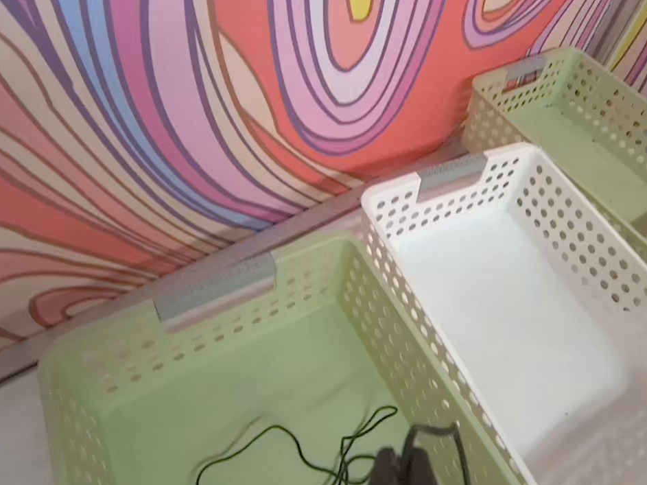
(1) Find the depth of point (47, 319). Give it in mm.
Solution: ~413 mm
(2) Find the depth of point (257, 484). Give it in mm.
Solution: ~337 mm
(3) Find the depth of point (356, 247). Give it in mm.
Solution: ~357 mm
